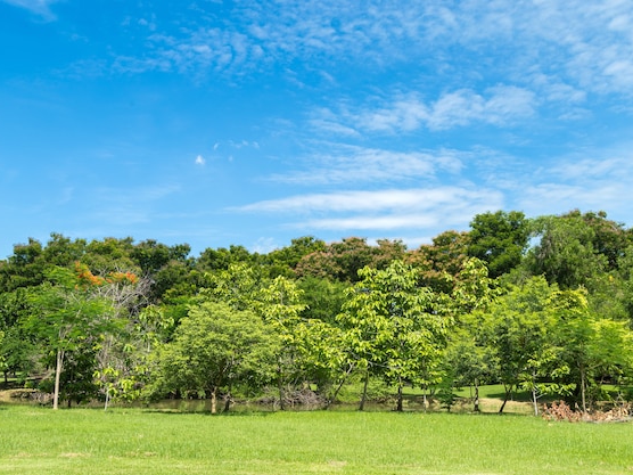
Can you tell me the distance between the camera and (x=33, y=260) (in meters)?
56.4

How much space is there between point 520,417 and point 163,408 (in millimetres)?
18463

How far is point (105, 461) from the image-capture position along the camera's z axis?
11525 mm

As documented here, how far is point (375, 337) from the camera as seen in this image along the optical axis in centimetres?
2748

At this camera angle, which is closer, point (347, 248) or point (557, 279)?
point (557, 279)

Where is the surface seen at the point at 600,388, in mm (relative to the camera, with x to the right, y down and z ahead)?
(14083, 7516, 28571)

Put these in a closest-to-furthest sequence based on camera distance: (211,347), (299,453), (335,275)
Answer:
(299,453), (211,347), (335,275)

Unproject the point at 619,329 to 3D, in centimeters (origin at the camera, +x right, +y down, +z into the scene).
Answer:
(1322, 402, 2512)

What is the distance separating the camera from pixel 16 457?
12003 mm

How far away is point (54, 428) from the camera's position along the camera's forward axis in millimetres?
16922

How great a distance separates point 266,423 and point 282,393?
30.9ft

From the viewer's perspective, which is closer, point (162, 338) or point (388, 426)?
point (388, 426)

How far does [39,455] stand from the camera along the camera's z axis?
40.7 feet

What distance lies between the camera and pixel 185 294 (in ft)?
177

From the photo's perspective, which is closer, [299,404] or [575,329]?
[575,329]

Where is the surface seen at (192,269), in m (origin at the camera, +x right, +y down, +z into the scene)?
(-13.42, 3.47, 61.74)

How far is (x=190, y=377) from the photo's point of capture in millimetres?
25199

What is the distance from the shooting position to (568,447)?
48.2 feet

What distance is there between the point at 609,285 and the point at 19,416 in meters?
34.6

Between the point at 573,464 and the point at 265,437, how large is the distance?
301 inches

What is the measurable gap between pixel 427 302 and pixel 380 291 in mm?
2474

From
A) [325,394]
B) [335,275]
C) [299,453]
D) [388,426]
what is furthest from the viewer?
[335,275]

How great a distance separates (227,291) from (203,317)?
8.37 meters
